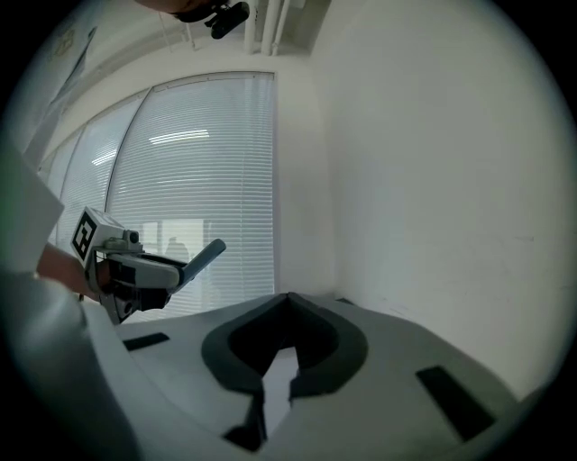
Input: Give me the depth of the spot at (272, 213). Use m. Format: JSON
Output: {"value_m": 0.630}
Input: Depth of the knife @ (206, 255) from the viewer, in m? Format: JSON
Output: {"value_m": 0.156}
Input: Where along the depth axis is the spot at (318, 262), counting from the camera, in m? Format: JSON
Output: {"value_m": 0.642}
Input: Say whether the spot at (232, 201) is located less than 0.4 meters from the camera that shot this. Format: JSON
Output: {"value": false}
Input: Has the spot at (215, 189) got more than 0.98 meters of space between it and the camera? Format: JSON
Output: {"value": false}
